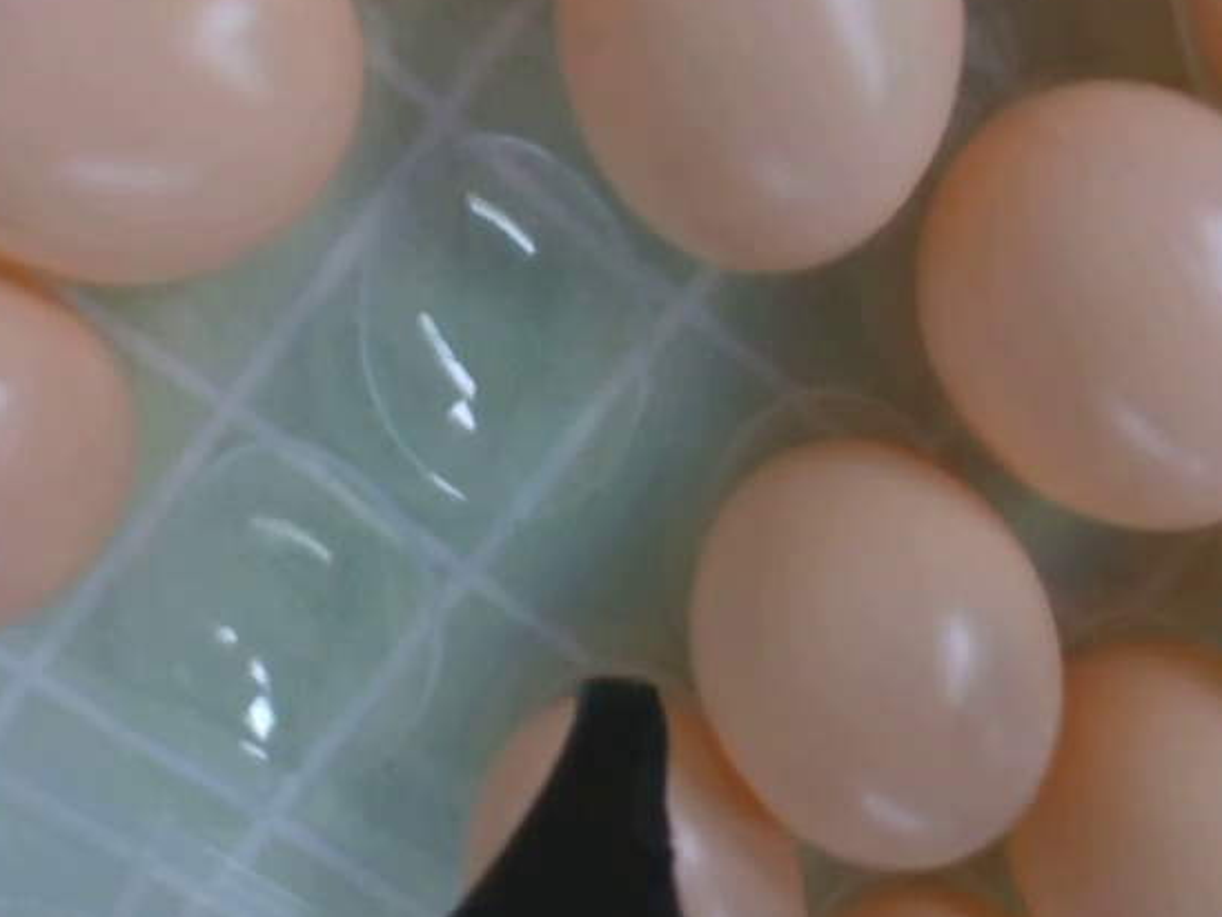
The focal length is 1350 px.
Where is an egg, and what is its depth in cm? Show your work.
Position in the image: (762, 92)
Opposite edges: (575, 110), (951, 110)
Size in pixels = 951 − 575 = 376 px
True size ≈ 3.9 cm
Distance = focal length × true size / size in pixels = 1350 × 3.9 / 376 = 14.0 cm
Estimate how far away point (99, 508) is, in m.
0.150
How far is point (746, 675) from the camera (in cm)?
16.2
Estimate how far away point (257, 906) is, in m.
0.208
